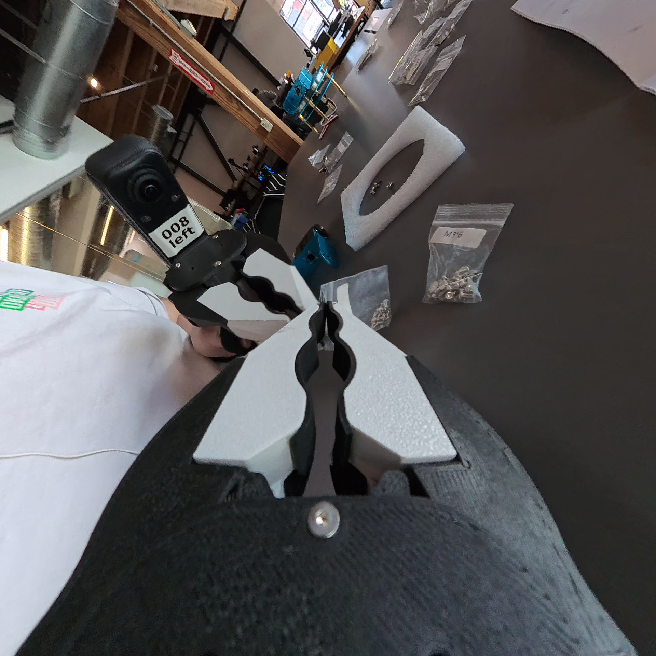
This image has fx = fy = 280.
### what is distance between the blue assembly at <305, 92> and the bag at <365, 294>
Round it.
about 63 centimeters

### Work out how far the point at <138, 470> is from the camera's viewpoint. Round it.
about 6 centimeters

### How far is the blue assembly at <305, 92> from where the picture was taken? Round it.
about 58 centimeters

### For this image, determine the depth of the bag at <365, 294>. Round it.
about 17 centimeters

### Depth to the point at <620, 10>, please. Round it.
about 14 centimeters

### What's the distance from my viewpoint to the point at <473, 35>? Round it.
about 28 centimeters

